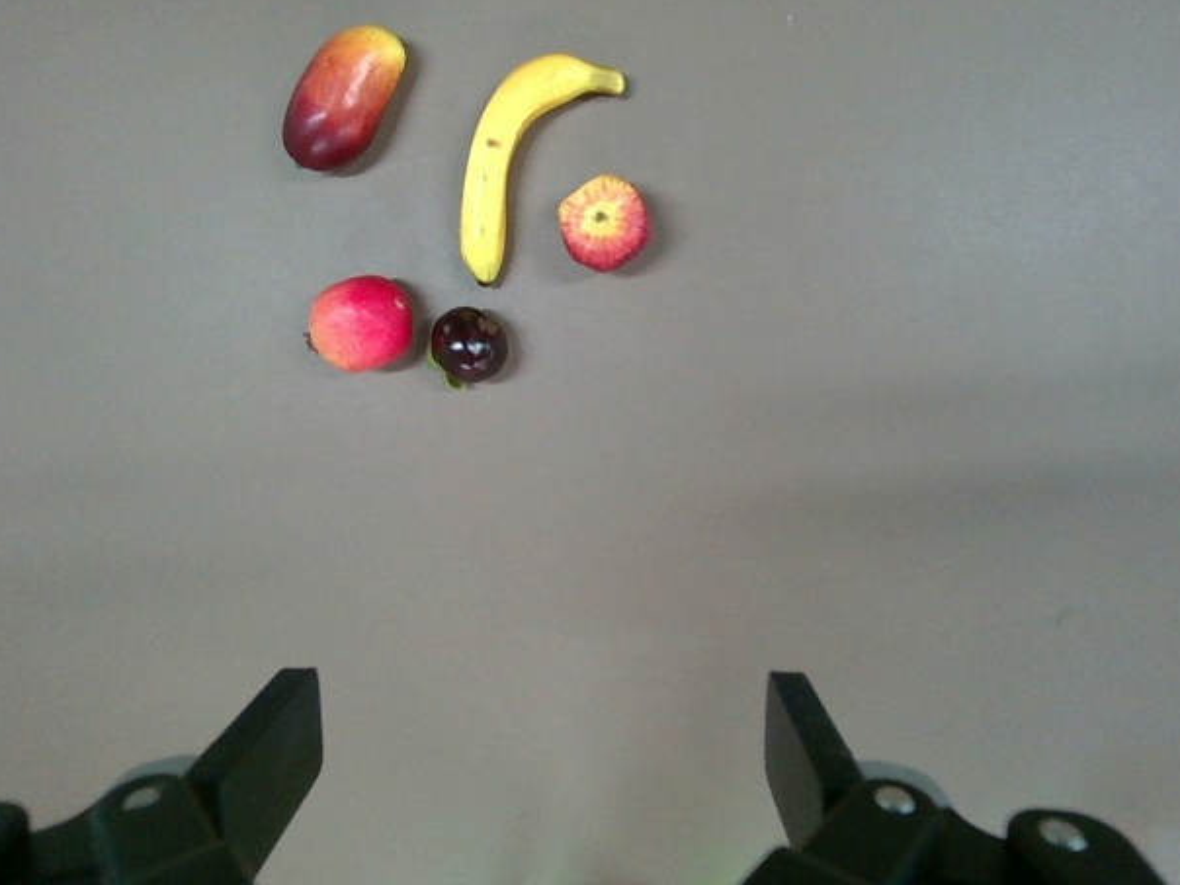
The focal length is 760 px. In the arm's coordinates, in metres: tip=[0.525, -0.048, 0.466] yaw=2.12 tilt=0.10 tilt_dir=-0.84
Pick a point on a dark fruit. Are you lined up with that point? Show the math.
Dark fruit: at (469, 338)
Where the gripper would land: (633, 438)
Gap right in the image ~ -0.122 m
Gap up in the image ~ 0.085 m
Image right, in the arm's axes = (cos(yaw), sin(yaw)) = (cos(2.12), sin(2.12)) = (-0.522, 0.853)
Image up, in the arm's axes = (-sin(yaw), cos(yaw)) = (-0.853, -0.522)
Move = gap right * image right + gap up * image up = -0.122 * (-0.522, 0.853) + 0.085 * (-0.853, -0.522) = (-0.009, -0.148) m
Target = tip + move = (0.525, -0.048) + (-0.009, -0.148) = (0.516, -0.196) m
Distance to move = sqrt((-0.009)**2 + (-0.148)**2) = 0.148 m
Lined up (within 0.02 m)? 0.148 >= 0.02, so no
